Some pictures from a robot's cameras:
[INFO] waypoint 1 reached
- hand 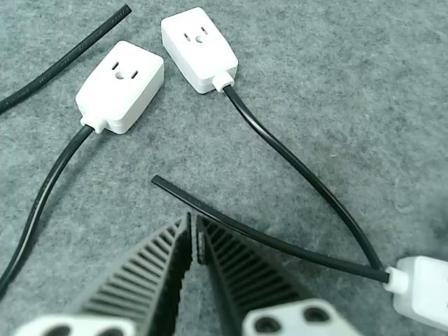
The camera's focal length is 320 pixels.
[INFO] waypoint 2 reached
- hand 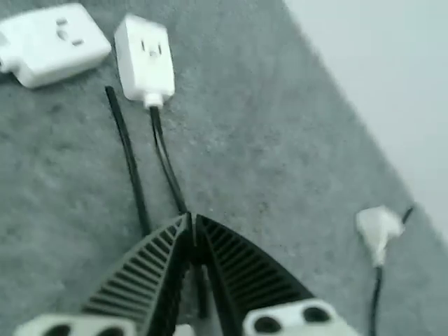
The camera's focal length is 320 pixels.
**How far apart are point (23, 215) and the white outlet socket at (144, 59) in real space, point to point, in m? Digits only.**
0.104

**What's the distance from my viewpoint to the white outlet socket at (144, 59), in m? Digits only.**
0.183

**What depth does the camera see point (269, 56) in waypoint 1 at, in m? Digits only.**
0.211

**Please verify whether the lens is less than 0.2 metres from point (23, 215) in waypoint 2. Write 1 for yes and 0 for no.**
1

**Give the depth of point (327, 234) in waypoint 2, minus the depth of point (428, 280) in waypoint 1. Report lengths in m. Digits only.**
0.145

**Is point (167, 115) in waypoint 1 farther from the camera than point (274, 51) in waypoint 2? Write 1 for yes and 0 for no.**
0

